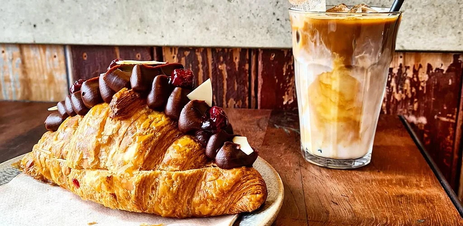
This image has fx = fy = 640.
So how long's the tall drinking glass at pixel [341, 81]? Answer in a sentence.
The real-world length of the tall drinking glass at pixel [341, 81] comes to approximately 135 mm.
the tall drinking glass at pixel [341, 81] broader than 160 mm
True or false?
False
Determine the physical width of the white chocolate piece at pixel [203, 92]. Answer in a sentence.
The breadth of the white chocolate piece at pixel [203, 92] is about 18 mm.
Depth-wise, the ice cube at pixel [362, 8] or the chocolate-topped croissant at pixel [147, 152]: which comes first? Answer in a sentence.
Comparing the ice cube at pixel [362, 8] with the chocolate-topped croissant at pixel [147, 152], the nearer to the camera is the chocolate-topped croissant.
If I drew a straight line from the ice cube at pixel [362, 8] to the white chocolate piece at pixel [203, 92], how long would it be? Answer in a sentence.
Measured point to point, the ice cube at pixel [362, 8] and the white chocolate piece at pixel [203, 92] are 170 mm apart.
Let me check the distance from the tall drinking glass at pixel [341, 81] to the chocolate-topped croissant at pixel [147, 152]. Answer in a sentence.
The actual distance between the tall drinking glass at pixel [341, 81] and the chocolate-topped croissant at pixel [147, 152] is close to 188 mm.
